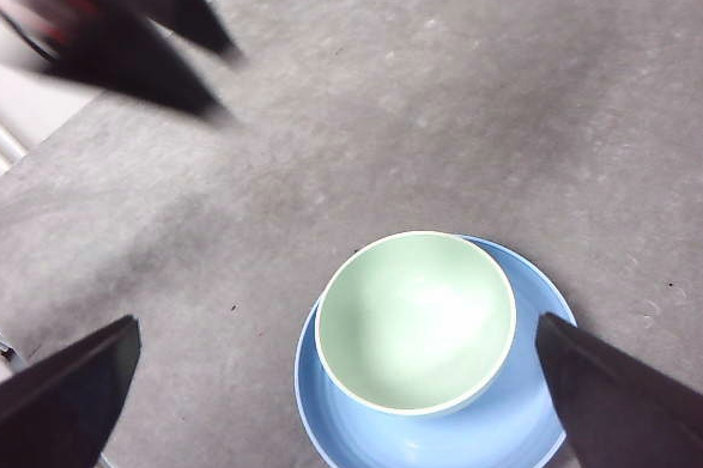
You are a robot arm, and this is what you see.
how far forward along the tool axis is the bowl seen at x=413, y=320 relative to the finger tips ~24.7 centimeters
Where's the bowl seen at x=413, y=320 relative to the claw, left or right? right
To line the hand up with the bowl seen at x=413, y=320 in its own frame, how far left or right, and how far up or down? right: 5.8 centimeters, down: 16.2 centimeters
